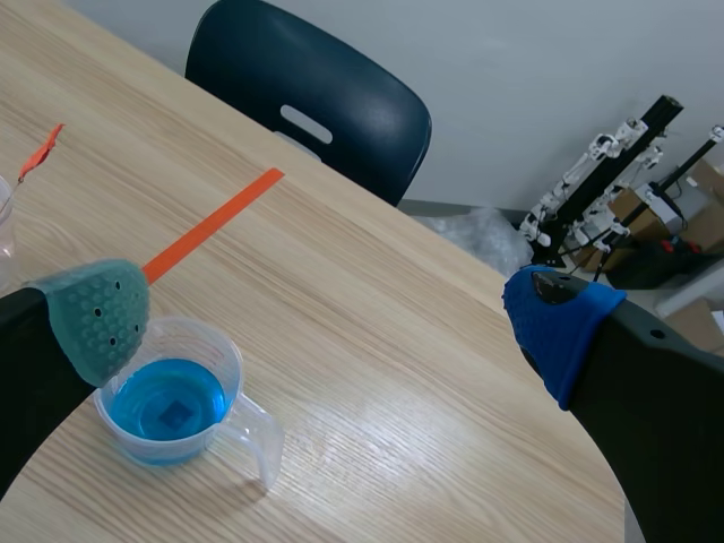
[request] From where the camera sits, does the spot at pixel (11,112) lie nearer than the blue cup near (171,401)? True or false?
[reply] False
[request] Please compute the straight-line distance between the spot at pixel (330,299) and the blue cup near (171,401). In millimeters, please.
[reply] 190 millimeters
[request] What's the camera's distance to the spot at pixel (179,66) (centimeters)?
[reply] 102.8 centimeters
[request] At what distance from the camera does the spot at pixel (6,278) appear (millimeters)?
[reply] 360 millimeters
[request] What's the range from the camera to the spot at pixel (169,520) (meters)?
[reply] 0.313 meters
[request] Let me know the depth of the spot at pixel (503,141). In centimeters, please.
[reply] 149.9 centimeters
